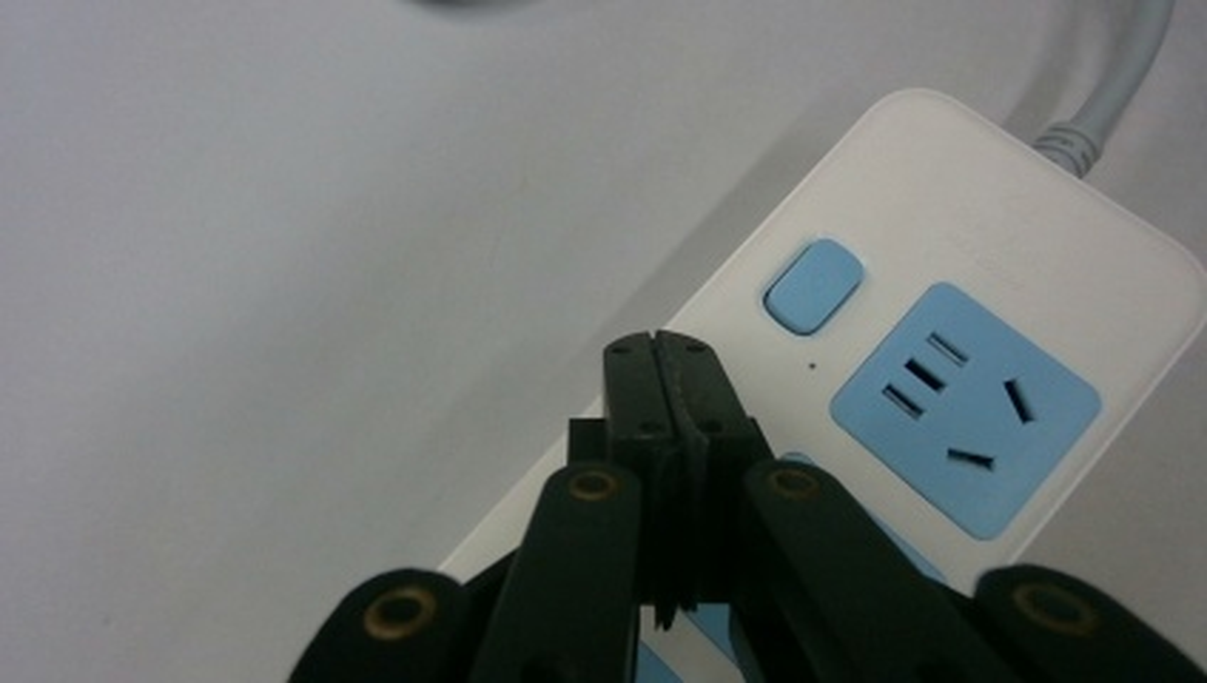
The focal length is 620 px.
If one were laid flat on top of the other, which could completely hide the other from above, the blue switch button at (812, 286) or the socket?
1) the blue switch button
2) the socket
2

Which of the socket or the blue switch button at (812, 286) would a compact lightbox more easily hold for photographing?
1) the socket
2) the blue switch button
2

